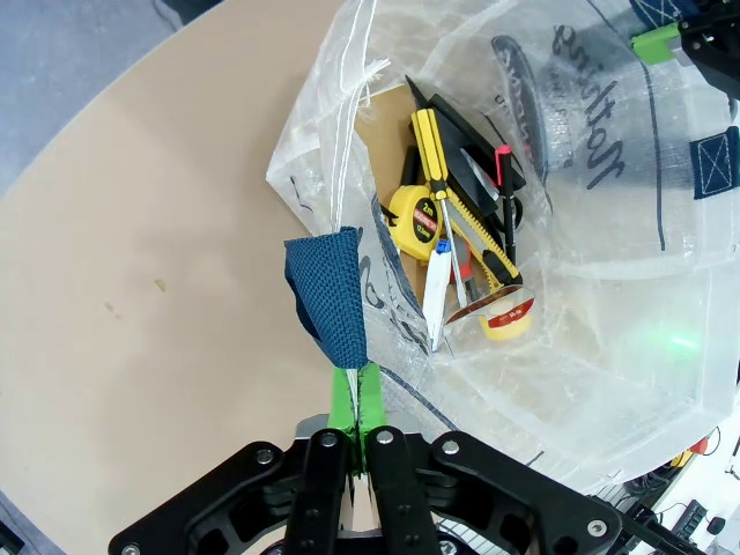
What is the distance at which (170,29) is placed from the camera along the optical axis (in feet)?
3.172

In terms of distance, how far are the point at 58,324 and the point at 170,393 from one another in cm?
14.0

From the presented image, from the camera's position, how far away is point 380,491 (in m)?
0.086

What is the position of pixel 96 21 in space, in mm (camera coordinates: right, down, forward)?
(-893, -877, 885)

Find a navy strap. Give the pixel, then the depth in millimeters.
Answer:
(330, 295), 135 millimeters

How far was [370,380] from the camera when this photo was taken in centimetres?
13.9

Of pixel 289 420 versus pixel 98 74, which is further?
pixel 98 74

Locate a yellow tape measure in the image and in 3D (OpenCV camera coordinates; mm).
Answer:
(415, 221), at (24, -49, 263)

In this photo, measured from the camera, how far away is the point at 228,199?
0.359 meters

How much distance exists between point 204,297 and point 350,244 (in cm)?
27.7

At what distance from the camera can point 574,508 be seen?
0.080 meters

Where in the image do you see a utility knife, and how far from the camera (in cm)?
(468, 226), 28.3 cm

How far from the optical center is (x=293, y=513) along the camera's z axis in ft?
0.261

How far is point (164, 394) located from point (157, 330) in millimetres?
65

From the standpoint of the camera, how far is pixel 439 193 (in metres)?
0.269

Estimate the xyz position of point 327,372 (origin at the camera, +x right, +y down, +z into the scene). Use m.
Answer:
(-0.049, 0.073, 0.400)

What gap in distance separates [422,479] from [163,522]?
6.6 centimetres

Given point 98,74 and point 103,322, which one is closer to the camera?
point 103,322

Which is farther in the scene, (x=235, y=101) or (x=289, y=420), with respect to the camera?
(x=289, y=420)

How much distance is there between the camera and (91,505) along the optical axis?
355mm
